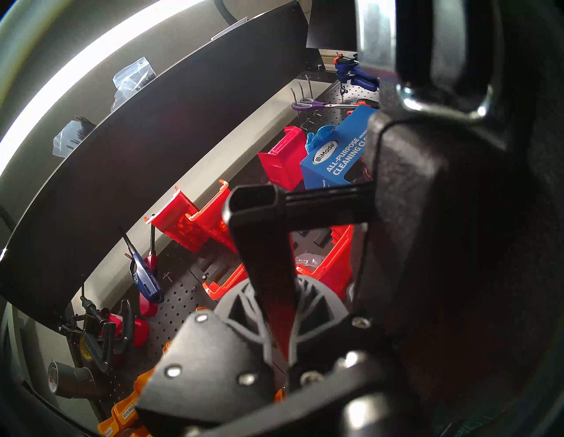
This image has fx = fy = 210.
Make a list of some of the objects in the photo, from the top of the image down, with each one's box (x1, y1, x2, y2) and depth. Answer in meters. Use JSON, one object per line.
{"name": "clear plastic bag", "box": [111, 57, 156, 112], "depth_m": 0.504}
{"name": "purple scissors", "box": [291, 75, 358, 112], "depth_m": 0.617}
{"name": "blue cardboard box", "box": [300, 106, 377, 189], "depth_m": 0.321}
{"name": "red plastic bin", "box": [258, 126, 307, 191], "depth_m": 0.482}
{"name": "red plastic bin", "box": [186, 180, 237, 252], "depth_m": 0.408}
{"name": "red plastic bin", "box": [144, 187, 210, 252], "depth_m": 0.452}
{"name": "red plastic bin", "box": [311, 225, 354, 300], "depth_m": 0.284}
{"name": "orange plastic bin", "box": [202, 225, 354, 300], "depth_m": 0.284}
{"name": "blue screwdriver", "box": [118, 226, 164, 303], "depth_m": 0.392}
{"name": "clear plastic bag", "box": [295, 252, 324, 270], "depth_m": 0.336}
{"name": "red plastic bin", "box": [202, 264, 248, 300], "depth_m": 0.309}

